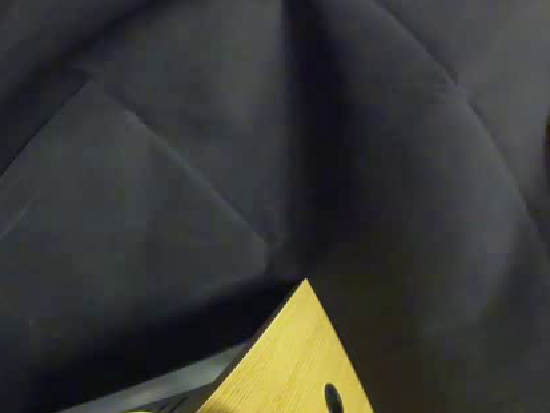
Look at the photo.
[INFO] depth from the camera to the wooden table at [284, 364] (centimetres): 44.1
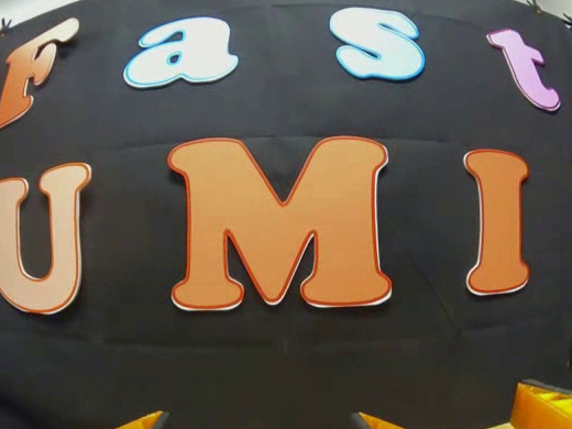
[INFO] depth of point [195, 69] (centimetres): 64.8
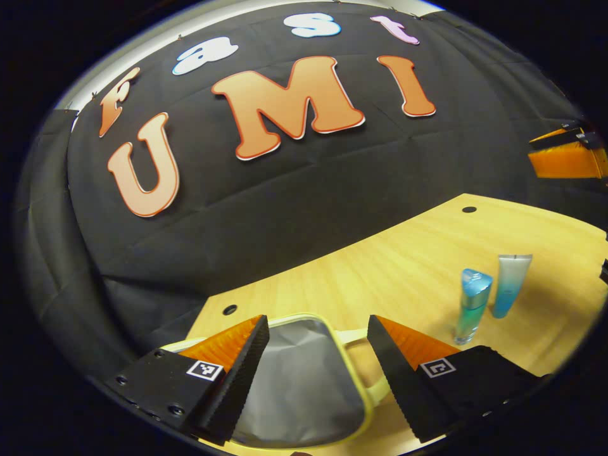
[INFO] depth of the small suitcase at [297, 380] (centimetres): 24.6
